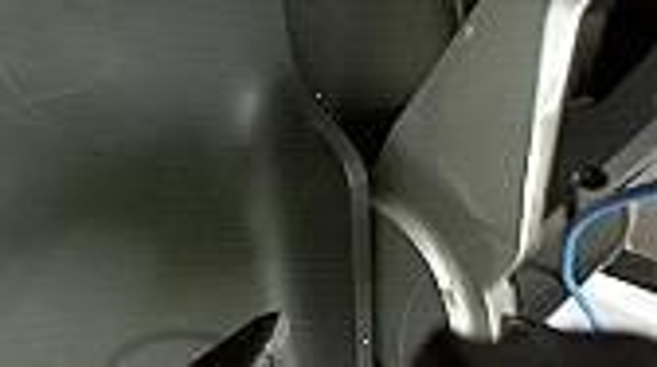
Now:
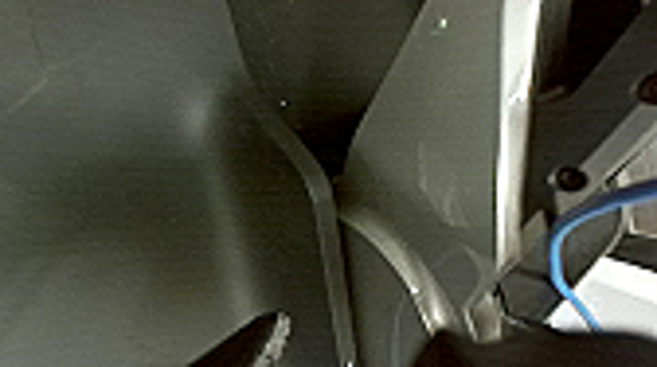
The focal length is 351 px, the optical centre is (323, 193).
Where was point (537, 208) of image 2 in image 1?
[561, 201]
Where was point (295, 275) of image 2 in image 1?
[324, 255]
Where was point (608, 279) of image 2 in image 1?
[602, 294]
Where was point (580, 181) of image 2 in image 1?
[600, 180]
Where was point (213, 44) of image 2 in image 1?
[264, 36]
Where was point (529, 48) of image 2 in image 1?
[564, 59]
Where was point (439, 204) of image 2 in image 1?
[469, 195]
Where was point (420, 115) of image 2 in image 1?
[458, 113]
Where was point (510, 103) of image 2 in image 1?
[544, 105]
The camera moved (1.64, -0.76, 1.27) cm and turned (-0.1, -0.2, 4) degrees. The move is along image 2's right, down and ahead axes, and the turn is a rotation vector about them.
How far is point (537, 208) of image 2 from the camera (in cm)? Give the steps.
Same point in image 1: (561, 201)
Lens distortion: small
With the camera's turn undone = (561, 201) rotated by (0.1, 0.2, -4) degrees = (563, 184)
Parallax in x = 563 - 537 = 26 px
Pixels from centre = 563 - 323 = 240 px
Depth = (focal length × move right - pixels from centre × move ahead) / parallax = (351 × 1.64 - 240 × 1.27) / 26 = (575.64 - 304.8) / 26 = 270.84 / 26 = 10.4 cm
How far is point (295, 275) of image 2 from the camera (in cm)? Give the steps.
Same point in image 1: (324, 255)
Lens distortion: small
With the camera's turn undone = (324, 255) rotated by (0.1, 0.2, -4) degrees = (330, 254)
Parallax in x = 330 - 295 = 35 px
Pixels from centre = 330 - 323 = 7 px
Depth = (focal length × move right - pixels from centre × move ahead) / parallax = (351 × 1.64 - 7 × 1.27) / 35 = (575.64 - 8.89) / 35 = 566.75 / 35 = 16.2 cm
